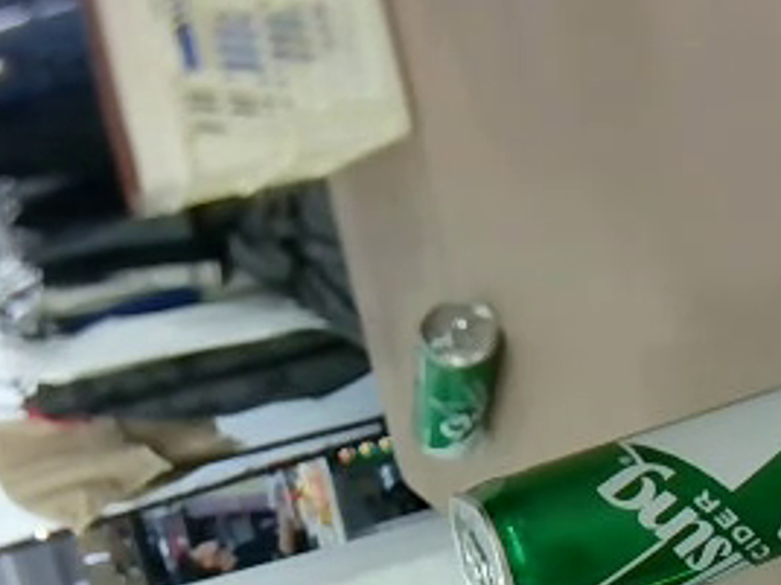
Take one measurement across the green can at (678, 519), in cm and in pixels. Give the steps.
Real size ≈ 4.6 cm
Endpoints: (651, 435), (699, 584)
Size in pixels = √((699 − 651)² + (584 − 435)²) = 157 px
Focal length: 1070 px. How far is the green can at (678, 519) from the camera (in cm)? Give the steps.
Depth = focal length × real size / size in pixels = 1070 × 4.6 / 157 = 31.4 cm
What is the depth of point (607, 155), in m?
0.46
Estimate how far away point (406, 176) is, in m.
0.79
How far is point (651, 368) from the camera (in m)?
0.48
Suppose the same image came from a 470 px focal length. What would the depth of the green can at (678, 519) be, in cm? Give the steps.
Depth = focal length × real size / size in pixels = 470 × 4.6 / 157 = 13.8 cm
